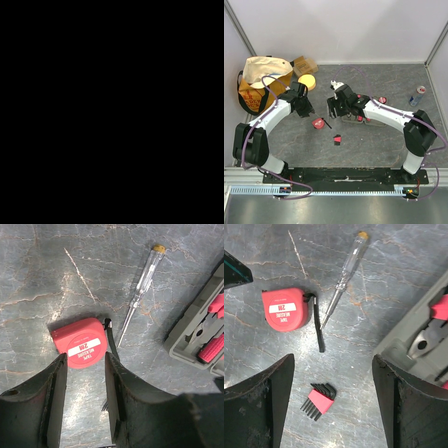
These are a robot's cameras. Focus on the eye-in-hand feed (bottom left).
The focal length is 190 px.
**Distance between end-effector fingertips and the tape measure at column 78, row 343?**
2.5 inches

